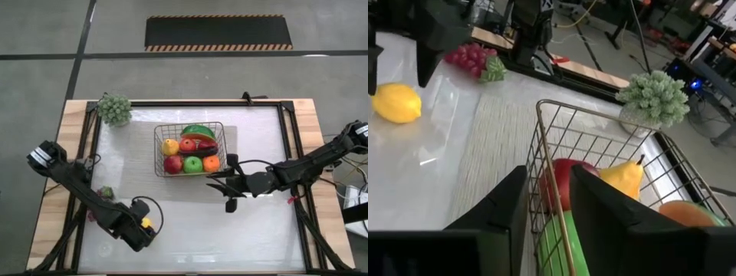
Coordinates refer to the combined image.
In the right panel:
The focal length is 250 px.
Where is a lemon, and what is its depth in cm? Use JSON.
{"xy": [397, 104], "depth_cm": 33.2}
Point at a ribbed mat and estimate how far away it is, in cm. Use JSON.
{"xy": [497, 130], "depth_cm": 41.9}
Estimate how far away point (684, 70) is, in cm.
303.2
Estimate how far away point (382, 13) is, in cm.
26.2
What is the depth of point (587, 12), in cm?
398.6
